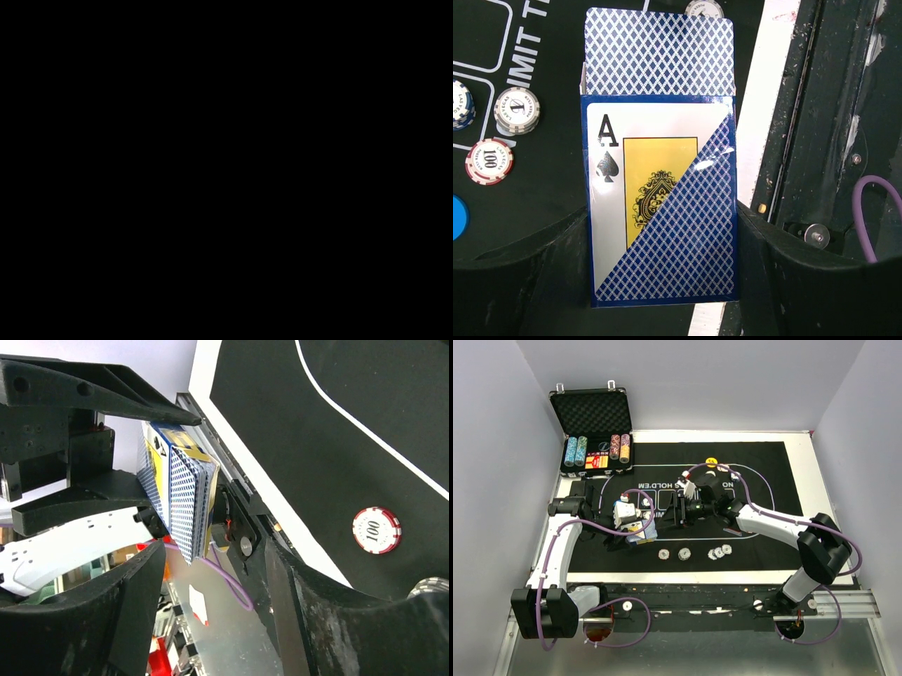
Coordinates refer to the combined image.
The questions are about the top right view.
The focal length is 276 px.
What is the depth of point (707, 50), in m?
0.12
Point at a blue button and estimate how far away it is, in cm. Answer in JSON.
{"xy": [455, 217], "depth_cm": 26.2}
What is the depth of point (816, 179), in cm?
30.9
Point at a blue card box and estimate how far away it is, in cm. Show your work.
Location: (685, 280)
Endpoints: (584, 157), (735, 155)
Size in the image = √((735 - 584)² + (157 - 155)²) = 151 px
Actual size ≈ 6.3 cm
Distance from the camera = focal length · actual size / size in the image = 276 · 6.3 / 151 = 11.5 cm
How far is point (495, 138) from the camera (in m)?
0.27
